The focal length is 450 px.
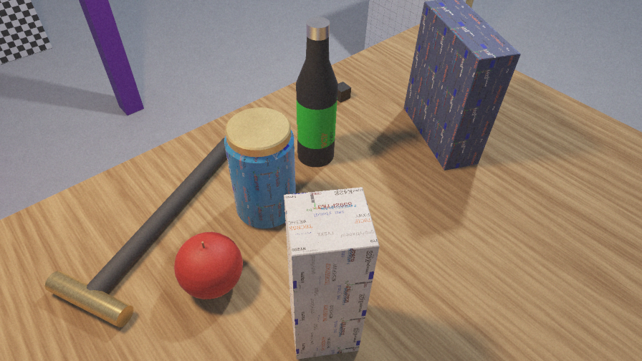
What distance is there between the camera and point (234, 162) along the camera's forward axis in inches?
21.43

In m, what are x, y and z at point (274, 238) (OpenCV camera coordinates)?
(-0.065, 0.081, 0.619)

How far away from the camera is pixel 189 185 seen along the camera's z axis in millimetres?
652

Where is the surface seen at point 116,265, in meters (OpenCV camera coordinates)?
(-0.255, 0.106, 0.557)

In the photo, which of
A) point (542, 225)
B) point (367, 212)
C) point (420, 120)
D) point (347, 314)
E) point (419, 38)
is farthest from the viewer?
point (420, 120)

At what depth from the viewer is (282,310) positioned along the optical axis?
0.547 meters

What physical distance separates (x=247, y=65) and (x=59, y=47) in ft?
3.354

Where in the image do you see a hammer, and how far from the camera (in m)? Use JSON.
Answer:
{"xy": [126, 257], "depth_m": 0.567}

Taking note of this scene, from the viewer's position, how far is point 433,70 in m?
0.691

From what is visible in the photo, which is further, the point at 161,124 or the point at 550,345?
the point at 161,124

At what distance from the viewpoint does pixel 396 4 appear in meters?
1.943

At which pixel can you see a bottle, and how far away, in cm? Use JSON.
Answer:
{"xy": [317, 98], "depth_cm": 61.9}

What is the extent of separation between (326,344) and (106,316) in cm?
25.5

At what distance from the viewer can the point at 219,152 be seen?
70.1 cm

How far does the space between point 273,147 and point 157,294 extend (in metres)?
0.235

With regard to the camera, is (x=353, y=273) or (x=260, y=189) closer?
(x=353, y=273)

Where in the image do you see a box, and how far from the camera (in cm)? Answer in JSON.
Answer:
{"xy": [329, 268], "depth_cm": 37.7}

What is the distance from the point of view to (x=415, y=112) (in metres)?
0.780

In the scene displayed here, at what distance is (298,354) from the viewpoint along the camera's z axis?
49.6 cm

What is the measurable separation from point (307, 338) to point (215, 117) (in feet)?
5.464
